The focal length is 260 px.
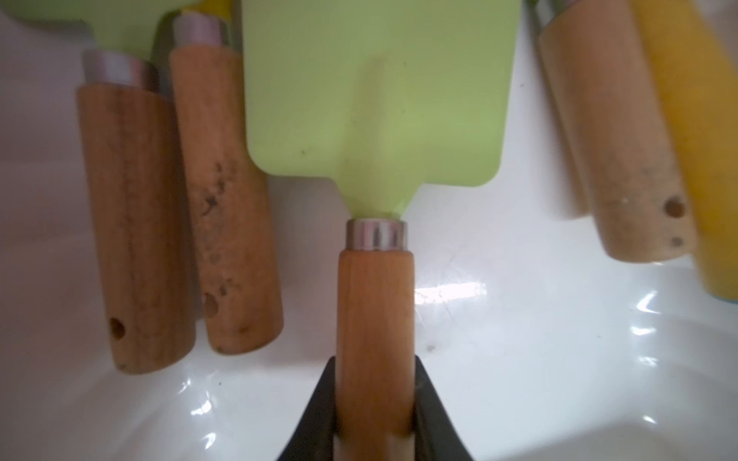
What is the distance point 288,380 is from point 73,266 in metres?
0.088

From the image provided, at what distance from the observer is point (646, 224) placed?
7.9 centimetres

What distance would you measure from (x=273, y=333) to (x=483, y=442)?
115 millimetres

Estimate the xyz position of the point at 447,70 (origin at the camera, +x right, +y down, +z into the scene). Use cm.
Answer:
(2.3, -4.3, 7.5)

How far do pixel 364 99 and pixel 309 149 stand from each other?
0.069ft

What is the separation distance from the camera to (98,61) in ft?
0.234

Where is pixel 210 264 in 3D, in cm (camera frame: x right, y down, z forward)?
(-4.5, 1.0, 7.3)

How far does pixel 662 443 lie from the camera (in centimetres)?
12.1

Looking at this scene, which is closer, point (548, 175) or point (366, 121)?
point (366, 121)

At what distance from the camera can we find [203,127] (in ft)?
0.229

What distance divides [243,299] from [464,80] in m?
0.087

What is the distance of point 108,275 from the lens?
7.6 cm

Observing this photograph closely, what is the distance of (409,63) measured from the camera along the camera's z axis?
7.4 centimetres

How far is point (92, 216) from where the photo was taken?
7.6 centimetres

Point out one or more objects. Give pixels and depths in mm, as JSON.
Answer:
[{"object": "light green shovel", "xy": [375, 100], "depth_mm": 74}]

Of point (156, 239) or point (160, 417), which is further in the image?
point (160, 417)

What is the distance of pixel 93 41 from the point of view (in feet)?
0.267

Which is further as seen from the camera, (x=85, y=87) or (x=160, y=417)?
(x=160, y=417)
